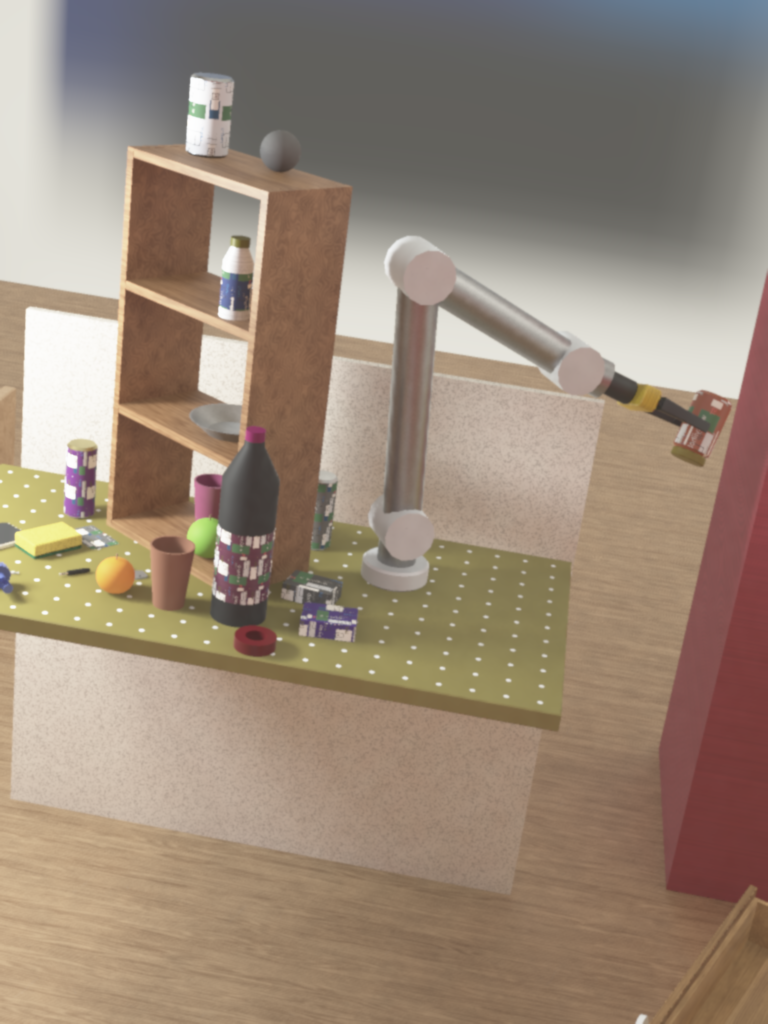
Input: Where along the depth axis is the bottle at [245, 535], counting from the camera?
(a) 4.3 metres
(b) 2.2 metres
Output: b
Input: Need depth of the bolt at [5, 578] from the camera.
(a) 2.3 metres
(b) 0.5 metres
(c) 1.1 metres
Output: a
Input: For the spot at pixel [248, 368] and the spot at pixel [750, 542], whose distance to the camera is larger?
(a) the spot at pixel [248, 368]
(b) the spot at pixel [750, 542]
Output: b
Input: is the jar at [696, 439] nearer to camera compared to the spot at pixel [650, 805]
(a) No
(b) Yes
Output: b
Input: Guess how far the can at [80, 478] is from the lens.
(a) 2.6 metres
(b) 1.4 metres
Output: a
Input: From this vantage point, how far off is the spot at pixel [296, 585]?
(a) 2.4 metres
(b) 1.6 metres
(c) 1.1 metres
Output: a
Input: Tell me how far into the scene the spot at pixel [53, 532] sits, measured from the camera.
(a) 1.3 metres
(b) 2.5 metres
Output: b
